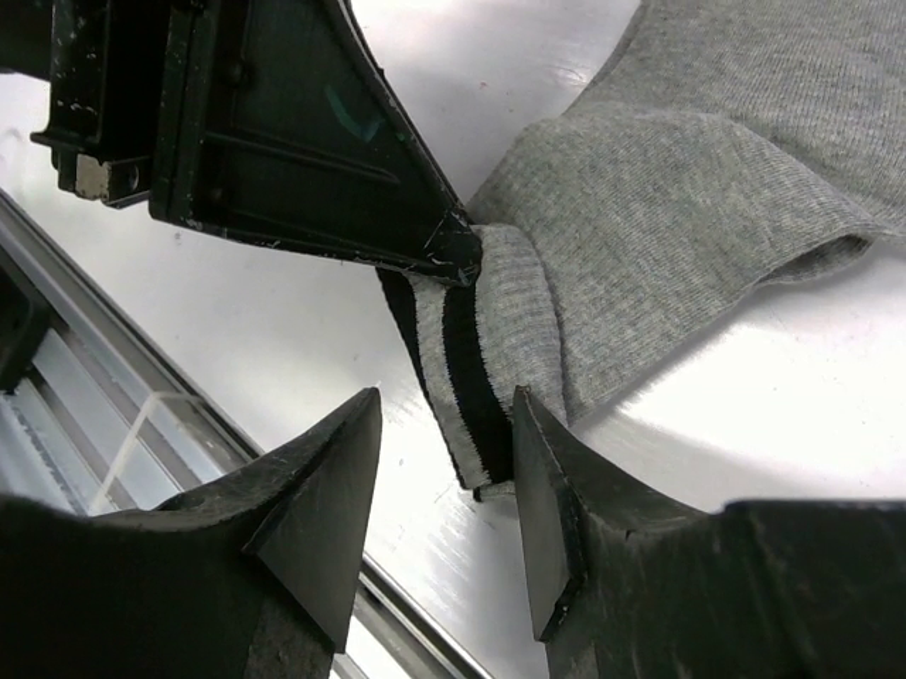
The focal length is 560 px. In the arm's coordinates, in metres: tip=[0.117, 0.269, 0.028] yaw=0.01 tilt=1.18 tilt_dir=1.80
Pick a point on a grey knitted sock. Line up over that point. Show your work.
Grey knitted sock: pixel (728, 159)
Going straight down, the gripper lands at: (452, 407)
Gap right in the picture ≈ 0.076 m
Gap up in the picture ≈ 0.061 m
Picture right, in the arm's axes = (cos(yaw), sin(yaw)) = (cos(0.01), sin(0.01)) = (1.000, 0.010)
Picture up, in the arm's axes = (-sin(yaw), cos(yaw)) = (-0.010, 1.000)
Move = gap right · picture right + gap up · picture up = 0.076 · (1.000, 0.010) + 0.061 · (-0.010, 1.000) = (0.075, 0.062) m
New position = tip + move = (0.117, 0.269) + (0.075, 0.062) = (0.192, 0.331) m
Length of the move = √(0.075² + 0.062²) = 0.097 m
Lined up before moving (within 0.02 m)? 0.097 ≥ 0.02, so no
